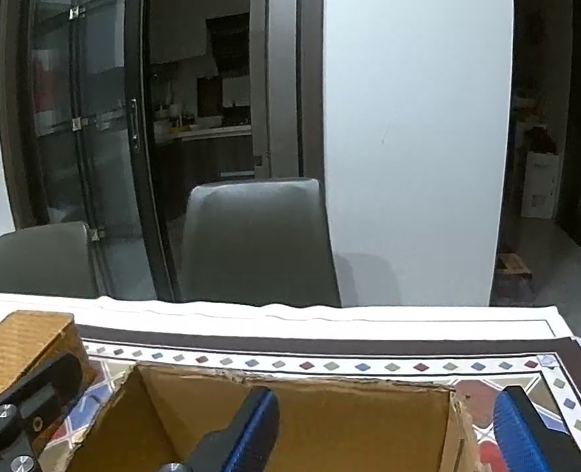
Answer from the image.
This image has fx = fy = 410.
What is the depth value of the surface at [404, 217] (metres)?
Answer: approx. 1.33m
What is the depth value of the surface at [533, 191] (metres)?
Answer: approx. 2.99m
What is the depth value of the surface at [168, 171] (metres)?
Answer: approx. 3.59m
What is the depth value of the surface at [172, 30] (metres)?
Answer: approx. 3.34m
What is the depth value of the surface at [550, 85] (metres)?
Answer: approx. 2.95m
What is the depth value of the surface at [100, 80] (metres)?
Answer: approx. 1.52m
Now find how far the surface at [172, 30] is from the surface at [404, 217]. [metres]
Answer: approx. 3.14m
